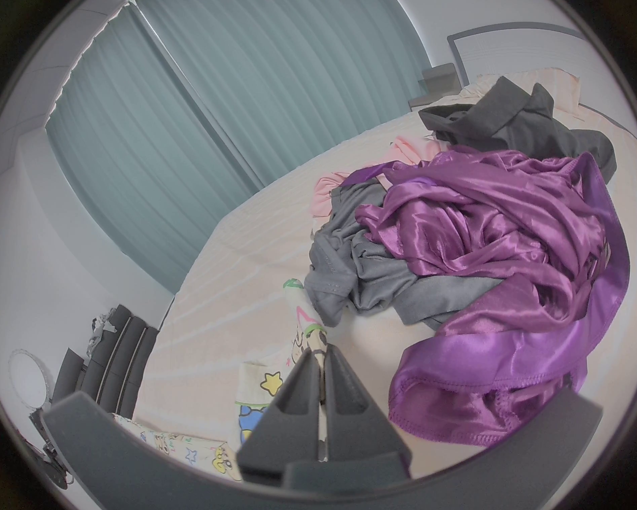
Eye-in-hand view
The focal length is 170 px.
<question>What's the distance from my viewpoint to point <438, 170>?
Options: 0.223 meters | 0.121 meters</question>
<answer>0.121 meters</answer>
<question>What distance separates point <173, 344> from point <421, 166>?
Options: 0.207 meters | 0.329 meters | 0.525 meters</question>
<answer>0.525 meters</answer>
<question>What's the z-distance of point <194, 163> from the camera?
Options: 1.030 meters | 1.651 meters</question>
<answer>1.030 meters</answer>
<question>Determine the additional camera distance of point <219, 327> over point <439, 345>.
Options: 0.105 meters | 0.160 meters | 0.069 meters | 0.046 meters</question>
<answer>0.160 meters</answer>
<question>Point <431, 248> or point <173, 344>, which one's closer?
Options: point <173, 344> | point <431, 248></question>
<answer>point <431, 248></answer>
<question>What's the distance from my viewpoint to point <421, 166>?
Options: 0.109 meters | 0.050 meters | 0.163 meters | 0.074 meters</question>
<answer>0.163 meters</answer>
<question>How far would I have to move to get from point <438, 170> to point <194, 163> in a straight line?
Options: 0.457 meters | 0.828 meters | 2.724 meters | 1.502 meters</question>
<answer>1.502 meters</answer>
